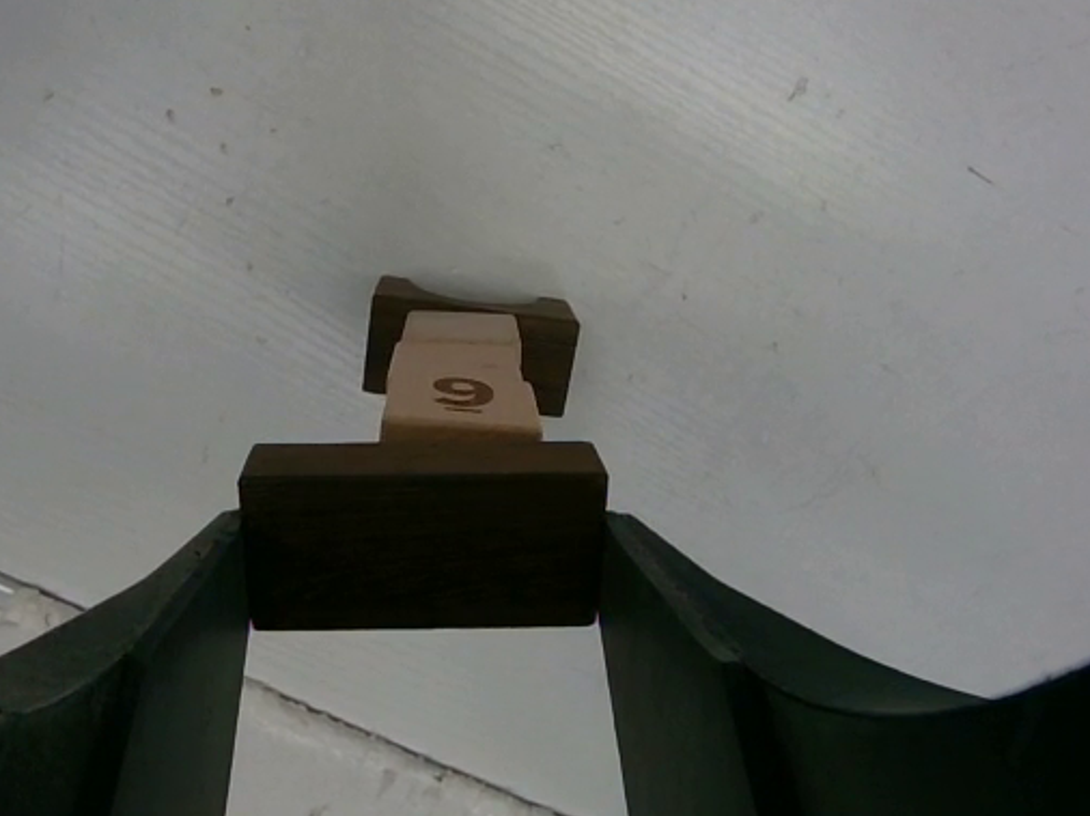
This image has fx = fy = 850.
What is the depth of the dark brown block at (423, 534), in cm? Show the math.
Physical span ~ 3.1 cm
Endpoints: (422, 444), (425, 627)
Span in pixels = sqrt((425 - 422)**2 + (627 - 444)**2) = 183 px
Distance = focal length * physical span / span in pixels = 850 * 3.1 / 183 = 14.4 cm
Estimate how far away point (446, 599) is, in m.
0.14
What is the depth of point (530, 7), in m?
0.24
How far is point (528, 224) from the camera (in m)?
0.26
